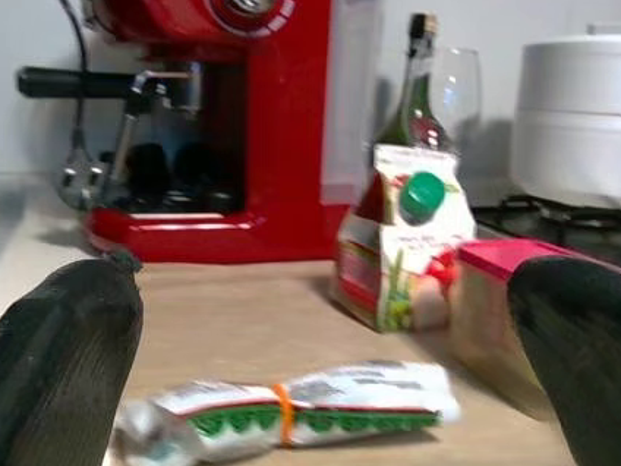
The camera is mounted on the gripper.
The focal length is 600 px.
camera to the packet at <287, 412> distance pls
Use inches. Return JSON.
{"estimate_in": 9.6}
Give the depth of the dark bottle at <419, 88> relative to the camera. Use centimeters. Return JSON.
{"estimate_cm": 67.6}
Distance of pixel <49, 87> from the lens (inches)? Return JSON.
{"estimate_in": 20.3}
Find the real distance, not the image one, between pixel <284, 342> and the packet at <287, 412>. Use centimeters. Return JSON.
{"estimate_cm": 11.9}
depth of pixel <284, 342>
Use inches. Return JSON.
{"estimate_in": 14.3}
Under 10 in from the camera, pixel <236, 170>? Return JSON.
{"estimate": false}
